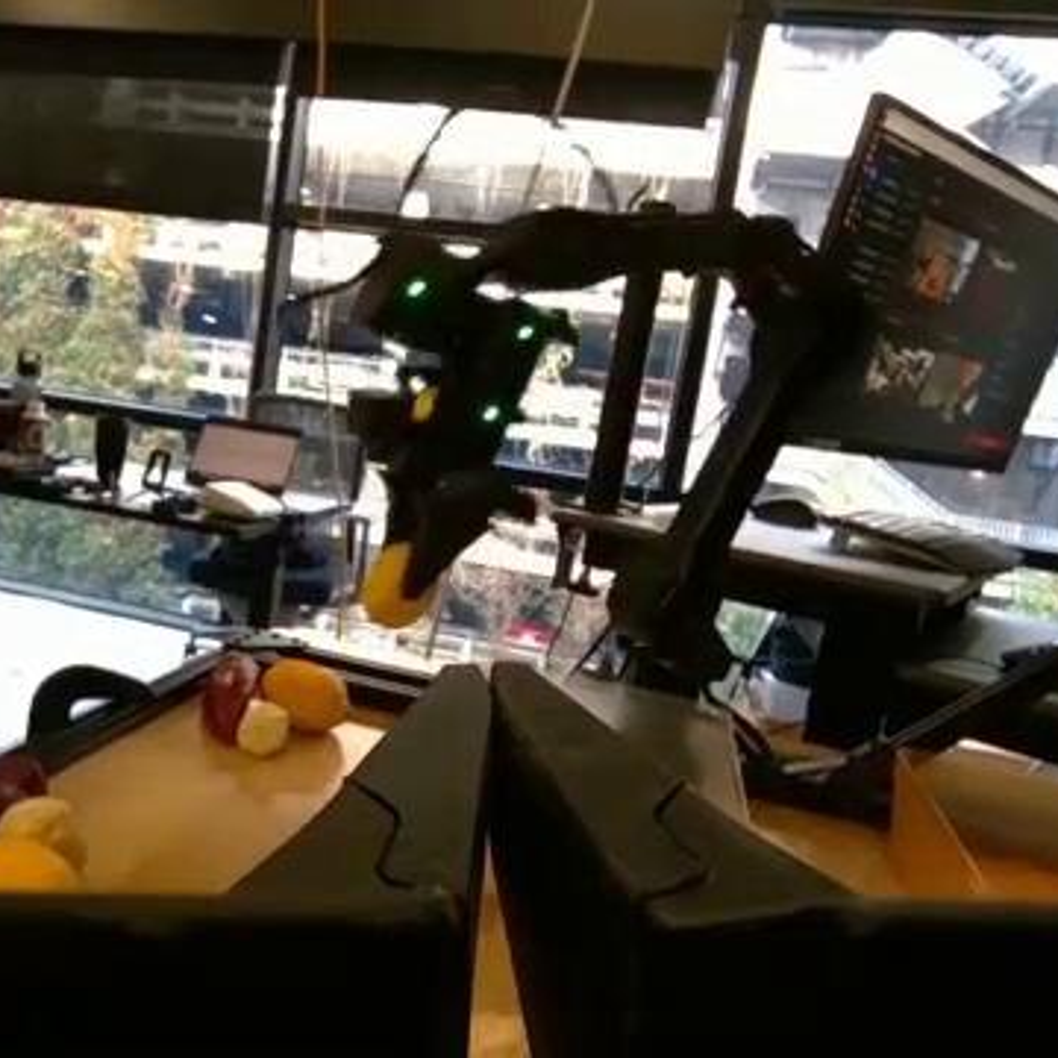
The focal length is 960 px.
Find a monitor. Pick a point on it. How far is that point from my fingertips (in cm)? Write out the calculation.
Where the fingertips would meet: pixel (490, 705), depth: about 11.0 cm
Monitor: pixel (959, 239), depth: about 105.8 cm
Ahead = object depth - fingertip depth = 105.8 - 11.0 = 94.8 cm
Right of the fingertips: about 61.4 cm
Down from the fingertips: about -35.4 cm
Distance = sqrt(ahead^2 + right^2 + down^2) = sqrt(94.8^2 + 61.4^2 + (-35.4)^2) = 118.4 cm
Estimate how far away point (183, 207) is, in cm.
337.1
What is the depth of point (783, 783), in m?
0.721
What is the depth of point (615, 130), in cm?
307.6
